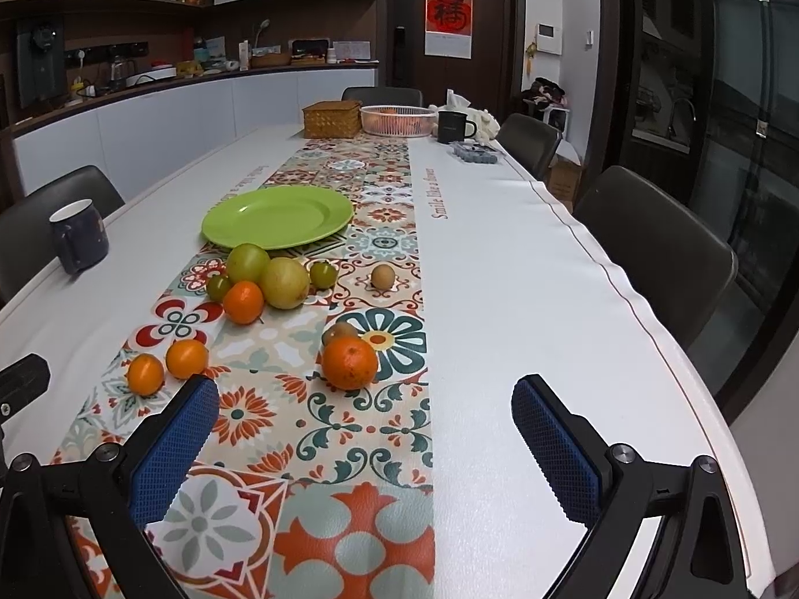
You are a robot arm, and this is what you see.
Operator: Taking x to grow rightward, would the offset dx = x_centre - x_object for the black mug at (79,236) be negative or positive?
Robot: positive
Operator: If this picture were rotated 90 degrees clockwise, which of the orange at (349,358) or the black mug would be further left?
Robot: the orange
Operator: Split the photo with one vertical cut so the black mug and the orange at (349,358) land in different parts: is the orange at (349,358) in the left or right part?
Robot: right
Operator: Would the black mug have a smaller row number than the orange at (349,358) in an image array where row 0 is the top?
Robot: yes
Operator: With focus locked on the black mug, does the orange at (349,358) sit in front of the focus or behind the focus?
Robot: in front of the focus
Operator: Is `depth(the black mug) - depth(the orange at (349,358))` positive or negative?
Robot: positive
